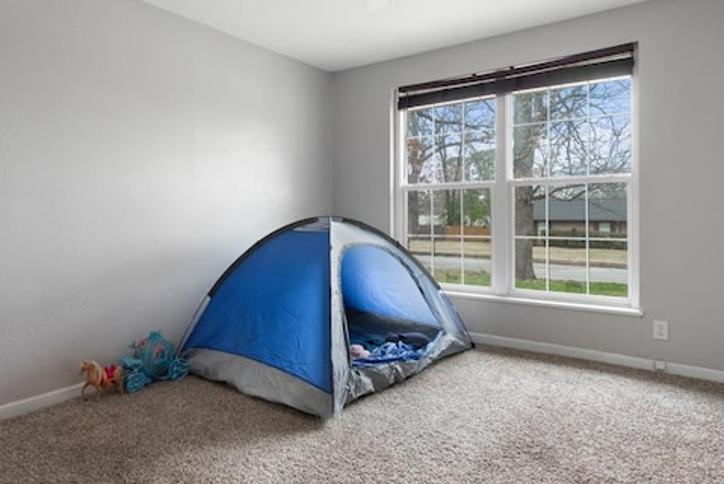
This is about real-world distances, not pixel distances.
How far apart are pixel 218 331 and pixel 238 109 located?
1.50 meters

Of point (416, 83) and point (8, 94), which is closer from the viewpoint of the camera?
point (8, 94)

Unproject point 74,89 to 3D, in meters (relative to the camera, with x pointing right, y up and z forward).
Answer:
(-1.46, 0.77, 2.39)

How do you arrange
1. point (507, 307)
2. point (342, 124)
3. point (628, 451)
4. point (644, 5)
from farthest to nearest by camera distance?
point (342, 124), point (507, 307), point (644, 5), point (628, 451)

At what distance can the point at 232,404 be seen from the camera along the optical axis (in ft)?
7.85

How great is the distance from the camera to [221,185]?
320 cm

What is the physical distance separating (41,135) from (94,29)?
2.10 feet

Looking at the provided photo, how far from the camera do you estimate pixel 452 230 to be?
3.65 metres

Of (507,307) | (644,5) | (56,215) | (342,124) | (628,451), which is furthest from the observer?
(342,124)

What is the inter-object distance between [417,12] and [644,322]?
226 cm

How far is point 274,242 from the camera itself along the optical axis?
9.36 feet

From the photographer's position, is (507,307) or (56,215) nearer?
(56,215)

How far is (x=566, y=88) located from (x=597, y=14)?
0.46m

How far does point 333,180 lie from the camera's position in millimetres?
4129

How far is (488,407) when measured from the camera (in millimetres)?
2388

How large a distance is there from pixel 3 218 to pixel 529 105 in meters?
3.10

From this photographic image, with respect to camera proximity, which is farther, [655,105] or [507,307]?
[507,307]

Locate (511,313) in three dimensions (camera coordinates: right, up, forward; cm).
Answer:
(101, -48, 334)

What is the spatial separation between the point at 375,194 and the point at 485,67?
1.25 meters

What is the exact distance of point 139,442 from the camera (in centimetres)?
199

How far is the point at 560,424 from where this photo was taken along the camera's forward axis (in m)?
2.20

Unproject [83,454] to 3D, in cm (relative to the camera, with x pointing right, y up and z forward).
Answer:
(-108, -82, 190)

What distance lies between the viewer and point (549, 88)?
3.18 m
